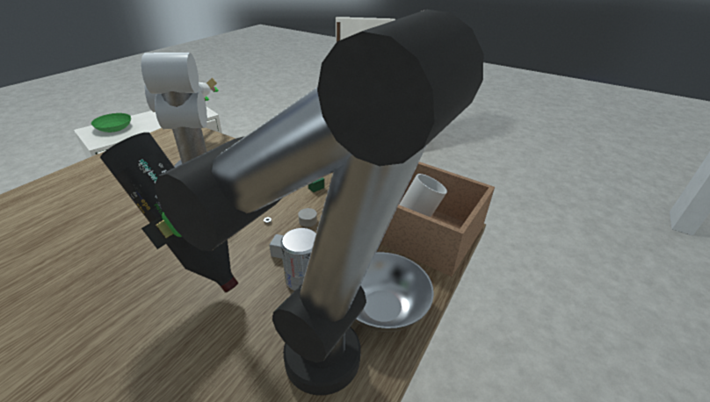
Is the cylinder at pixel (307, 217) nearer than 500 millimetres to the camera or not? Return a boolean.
false
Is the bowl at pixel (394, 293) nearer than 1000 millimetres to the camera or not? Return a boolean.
true
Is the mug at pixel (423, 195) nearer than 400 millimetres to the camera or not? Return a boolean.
false
